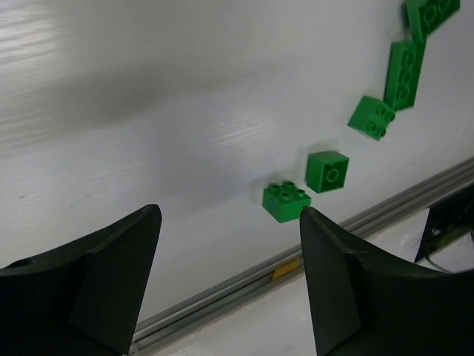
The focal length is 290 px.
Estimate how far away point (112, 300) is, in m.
0.098
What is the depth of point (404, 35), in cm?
26.5
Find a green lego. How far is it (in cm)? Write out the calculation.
Position in the image: (372, 116)
Endpoints: (356, 108), (387, 125)
Apparent size = sqrt((387 - 356)**2 + (125 - 108)**2) = 35 px
Actual size ~ 3.4 cm
Distance from the camera = focal length * actual size / apparent size = 290 * 3.4 / 35 = 28.2 cm
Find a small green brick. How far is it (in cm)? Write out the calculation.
Position in the image: (285, 200)
Endpoints: (271, 214), (296, 188)
Apparent size = sqrt((296 - 271)**2 + (214 - 188)**2) = 36 px
Actual size ~ 3.3 cm
Distance from the camera = focal length * actual size / apparent size = 290 * 3.3 / 36 = 26.6 cm
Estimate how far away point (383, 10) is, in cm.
24.4
